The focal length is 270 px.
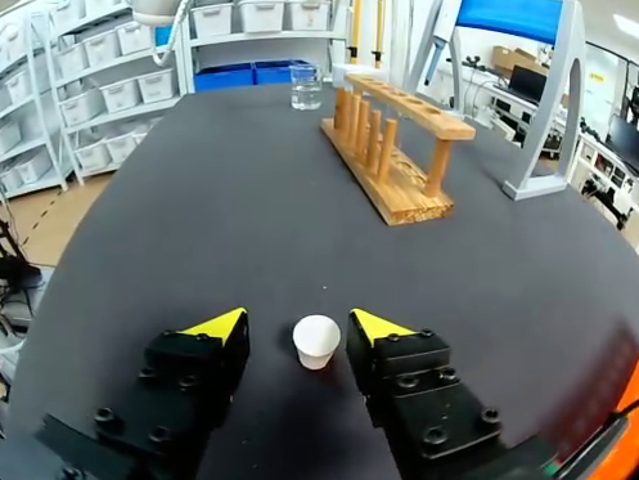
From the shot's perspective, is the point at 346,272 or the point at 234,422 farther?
the point at 346,272

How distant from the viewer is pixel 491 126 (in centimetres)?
234.9

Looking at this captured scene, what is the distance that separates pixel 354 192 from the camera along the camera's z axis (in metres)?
0.26

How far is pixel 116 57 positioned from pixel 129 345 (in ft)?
7.07

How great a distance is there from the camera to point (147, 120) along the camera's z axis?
1.76 meters

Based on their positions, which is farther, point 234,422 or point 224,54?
point 224,54

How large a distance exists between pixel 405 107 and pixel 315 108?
312 millimetres

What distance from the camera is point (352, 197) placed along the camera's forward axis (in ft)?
0.81

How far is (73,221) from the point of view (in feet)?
4.30

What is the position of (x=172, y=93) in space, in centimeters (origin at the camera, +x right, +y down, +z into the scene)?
(-107.1, -106.4, 156.8)

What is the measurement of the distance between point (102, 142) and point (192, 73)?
90.4 cm

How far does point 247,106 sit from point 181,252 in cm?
42.5

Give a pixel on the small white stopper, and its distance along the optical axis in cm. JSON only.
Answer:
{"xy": [316, 342], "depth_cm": 11.6}

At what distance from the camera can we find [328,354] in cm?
11.4

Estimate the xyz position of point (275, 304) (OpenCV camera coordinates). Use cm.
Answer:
(-2.6, 3.9, 15.9)

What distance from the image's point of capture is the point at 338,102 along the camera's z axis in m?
0.32

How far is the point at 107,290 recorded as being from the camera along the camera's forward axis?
15.0 centimetres
